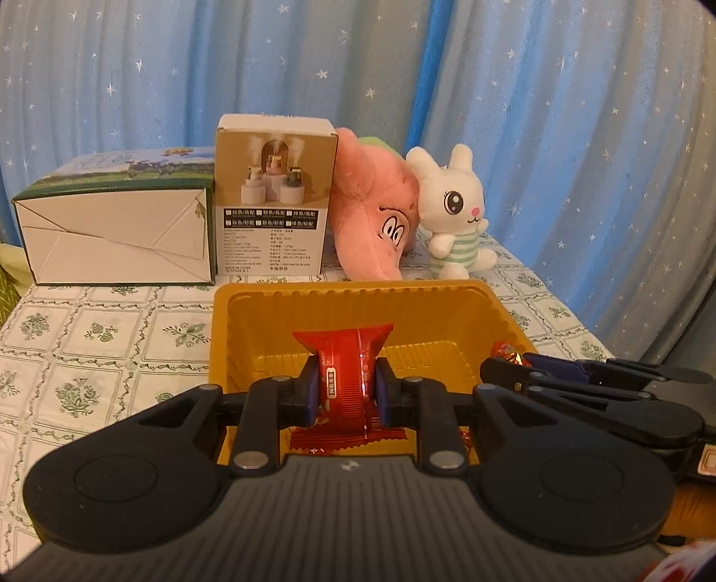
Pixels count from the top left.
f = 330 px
The humidifier box at pixel (275,197) is further than the orange plastic tray at pixel (251,314) by how much?
(a) 5.4cm
(b) 8.3cm
(c) 2.3cm
(d) 3.5cm
Answer:
b
which of the surface at (146,116) and the pink plush at pixel (376,215) does the camera see from farther away
(a) the pink plush at pixel (376,215)
(b) the surface at (146,116)
Answer:
b
Quick one: the red snack packet at pixel (345,372) or the white rabbit plush at pixel (457,211), which is farther out from the camera?
(a) the white rabbit plush
(b) the red snack packet
Answer:
a
Depth-wise, which is further back, the surface at (371,311) or the surface at (378,85)?
(a) the surface at (378,85)
(b) the surface at (371,311)
Answer:
a
